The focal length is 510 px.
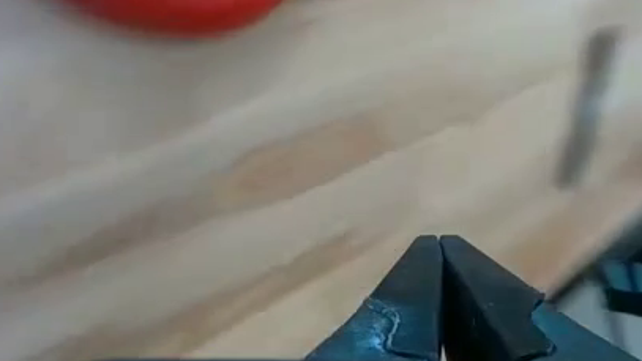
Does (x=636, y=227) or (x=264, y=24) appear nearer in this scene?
(x=264, y=24)

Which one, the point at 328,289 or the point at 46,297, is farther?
the point at 328,289

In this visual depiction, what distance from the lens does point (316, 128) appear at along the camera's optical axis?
27.1 cm

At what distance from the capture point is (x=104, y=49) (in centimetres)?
22.6

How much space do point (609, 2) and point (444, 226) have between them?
0.870 feet

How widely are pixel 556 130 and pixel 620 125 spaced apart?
9.2cm

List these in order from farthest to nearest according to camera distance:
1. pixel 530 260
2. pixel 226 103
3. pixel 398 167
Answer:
pixel 530 260 → pixel 398 167 → pixel 226 103

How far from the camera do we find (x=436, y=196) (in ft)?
1.01

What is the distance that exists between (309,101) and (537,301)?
0.694 ft

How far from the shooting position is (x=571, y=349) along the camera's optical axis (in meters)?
0.06

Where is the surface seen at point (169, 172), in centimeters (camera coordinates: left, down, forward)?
(6.6, -0.4, 24.0)

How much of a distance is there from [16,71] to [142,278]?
0.10 m

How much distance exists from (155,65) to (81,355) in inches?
4.92

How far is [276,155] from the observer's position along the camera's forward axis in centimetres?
26.2

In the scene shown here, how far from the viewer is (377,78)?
0.948ft

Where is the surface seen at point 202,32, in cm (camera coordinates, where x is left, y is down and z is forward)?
(5.3, -6.8, 24.1)

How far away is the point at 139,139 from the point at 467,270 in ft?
0.61

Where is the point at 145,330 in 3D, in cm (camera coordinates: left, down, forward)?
(7.5, 6.5, 23.6)

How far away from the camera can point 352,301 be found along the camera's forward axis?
28.1cm

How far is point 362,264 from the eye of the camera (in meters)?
0.28

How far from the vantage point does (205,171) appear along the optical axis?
247mm

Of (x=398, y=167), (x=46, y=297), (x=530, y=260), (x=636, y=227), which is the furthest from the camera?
(x=636, y=227)
